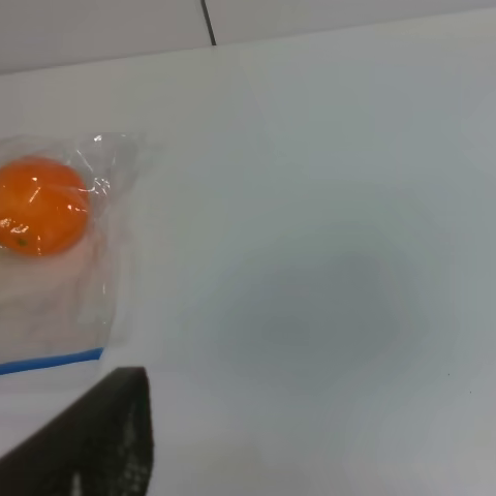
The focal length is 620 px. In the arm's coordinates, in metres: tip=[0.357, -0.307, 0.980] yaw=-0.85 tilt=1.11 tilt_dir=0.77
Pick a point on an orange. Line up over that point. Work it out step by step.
Orange: at (34, 204)
Spot straight below the gripper: below the image
Error right in the image ~ -0.223 m
Error up in the image ~ 0.276 m
Image right, in the arm's axes = (cos(yaw), sin(yaw)) = (cos(-0.85), sin(-0.85)) = (0.660, -0.751)
Image up, in the arm's axes = (-sin(yaw), cos(yaw)) = (0.751, 0.660)
Move = error right * image right + error up * image up = -0.223 * (0.660, -0.751) + 0.276 * (0.751, 0.660) = (0.060, 0.350) m
Goal = tip + move = (0.357, -0.307) + (0.060, 0.350) = (0.417, 0.043) m
Distance to move = sqrt(0.060**2 + 0.350**2) = 0.355 m
Lined up already (within 0.02 m)? 0.355 >= 0.02, so no
